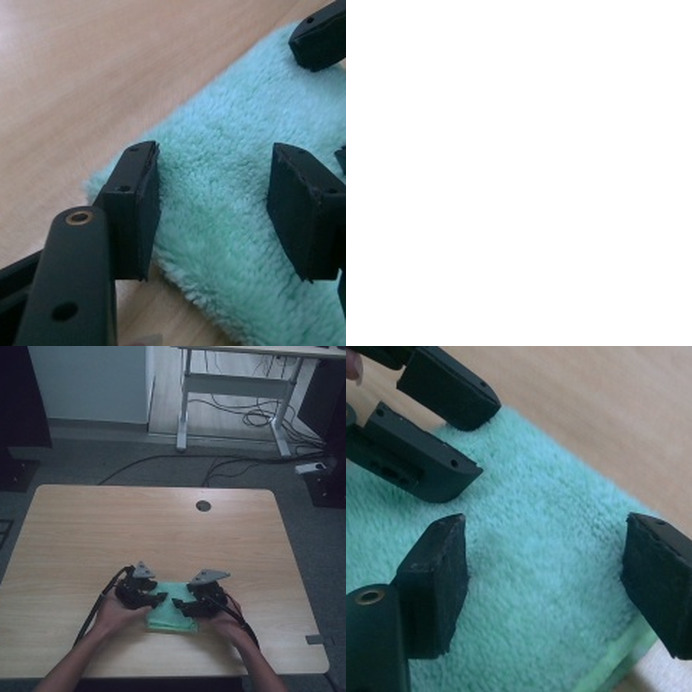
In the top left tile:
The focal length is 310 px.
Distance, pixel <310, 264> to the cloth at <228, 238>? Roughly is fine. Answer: Estimated: 3 cm.
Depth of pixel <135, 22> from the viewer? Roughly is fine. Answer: About 17 cm from the camera.
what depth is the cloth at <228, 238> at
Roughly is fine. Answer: The cloth at <228, 238> sits about 9 cm away.
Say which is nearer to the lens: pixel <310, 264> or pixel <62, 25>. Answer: Pixel <310, 264>, it seems.
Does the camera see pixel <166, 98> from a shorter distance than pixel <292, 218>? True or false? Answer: false
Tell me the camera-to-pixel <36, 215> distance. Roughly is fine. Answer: About 12 cm from the camera.
